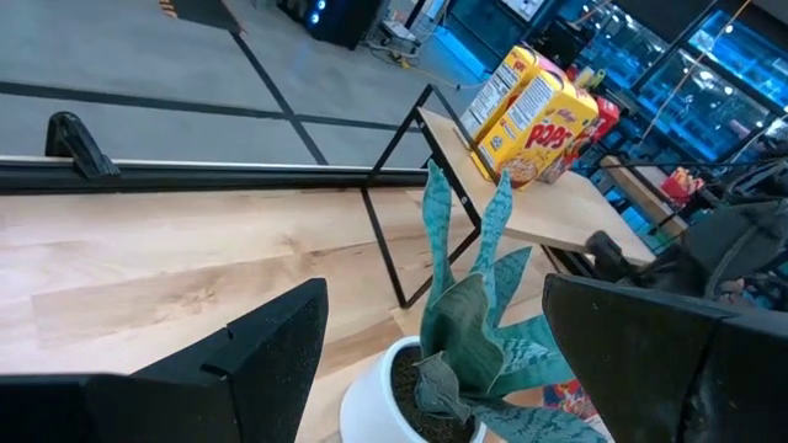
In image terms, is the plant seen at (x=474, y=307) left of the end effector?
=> no
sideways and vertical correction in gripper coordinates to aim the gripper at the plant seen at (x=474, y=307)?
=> right: 0.026 m / down: 0.045 m
